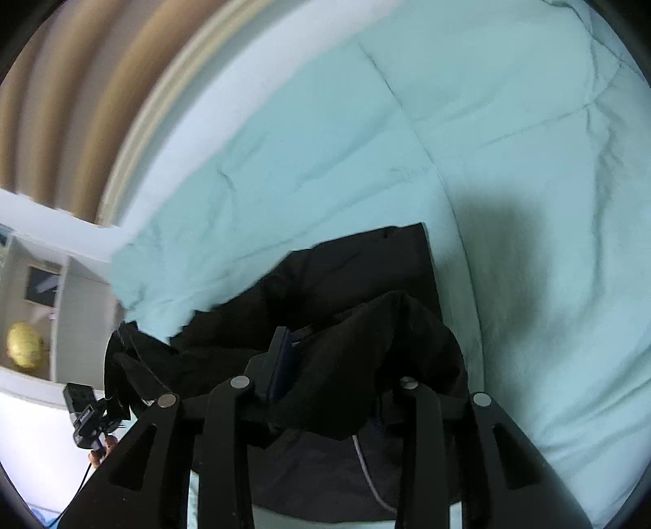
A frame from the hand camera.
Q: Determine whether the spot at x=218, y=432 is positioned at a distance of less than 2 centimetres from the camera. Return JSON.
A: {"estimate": false}
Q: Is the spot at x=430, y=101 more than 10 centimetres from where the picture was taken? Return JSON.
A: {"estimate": true}
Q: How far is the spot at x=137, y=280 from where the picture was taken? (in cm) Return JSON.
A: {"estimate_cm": 68.2}
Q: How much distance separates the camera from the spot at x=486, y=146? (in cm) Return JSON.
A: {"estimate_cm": 19.6}
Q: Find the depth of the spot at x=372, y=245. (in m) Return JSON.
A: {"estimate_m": 0.253}
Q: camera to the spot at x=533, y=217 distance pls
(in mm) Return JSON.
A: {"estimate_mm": 164}
